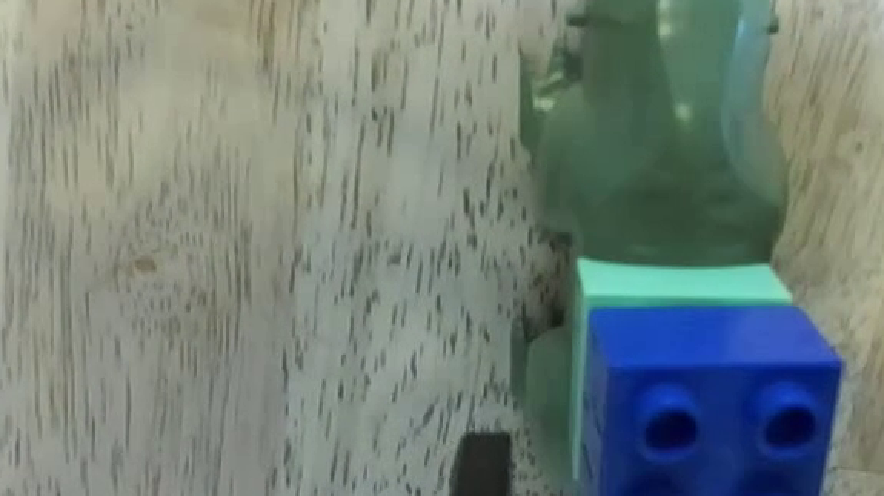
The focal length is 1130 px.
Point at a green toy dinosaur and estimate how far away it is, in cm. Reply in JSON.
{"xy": [646, 132], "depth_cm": 17.8}
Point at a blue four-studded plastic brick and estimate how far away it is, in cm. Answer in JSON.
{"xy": [714, 378], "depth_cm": 14.9}
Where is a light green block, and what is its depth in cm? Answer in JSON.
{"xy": [612, 286], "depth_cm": 17.3}
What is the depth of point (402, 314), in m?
0.239
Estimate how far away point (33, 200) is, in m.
0.222
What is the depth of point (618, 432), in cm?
15.1
